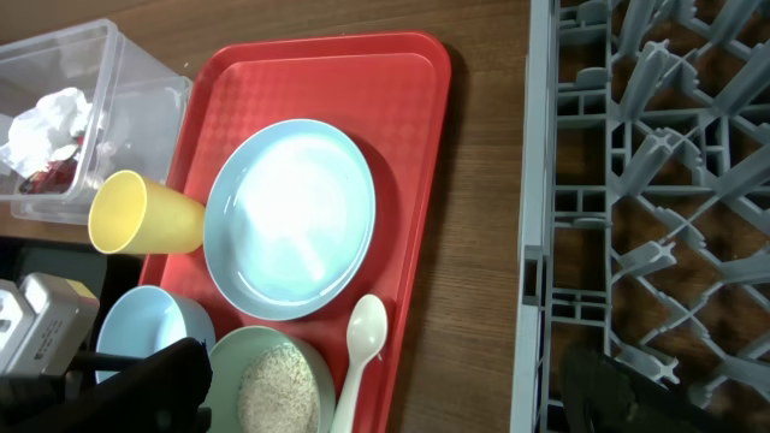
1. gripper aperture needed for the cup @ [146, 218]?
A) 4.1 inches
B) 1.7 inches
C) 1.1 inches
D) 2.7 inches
D
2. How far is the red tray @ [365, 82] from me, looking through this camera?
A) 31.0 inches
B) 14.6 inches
B
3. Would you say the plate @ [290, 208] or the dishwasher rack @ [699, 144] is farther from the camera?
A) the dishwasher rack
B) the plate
B
